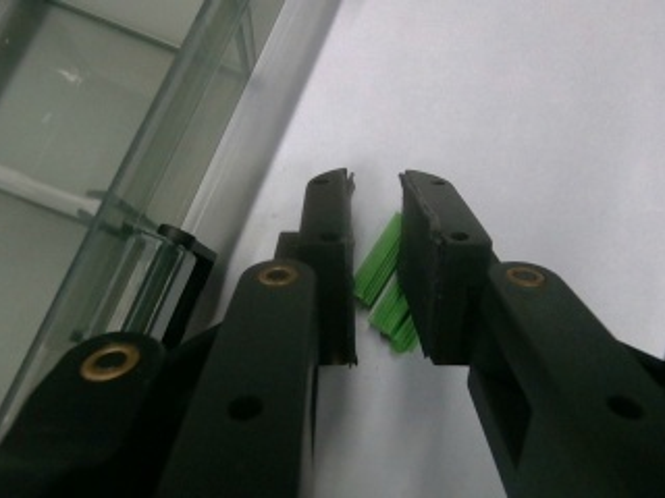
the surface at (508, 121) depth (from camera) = 12.1 cm.
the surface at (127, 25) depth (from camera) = 11.2 cm.
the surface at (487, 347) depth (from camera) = 7.2 cm.
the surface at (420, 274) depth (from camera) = 8.3 cm.
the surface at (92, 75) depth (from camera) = 11.2 cm.
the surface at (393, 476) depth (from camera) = 10.3 cm.
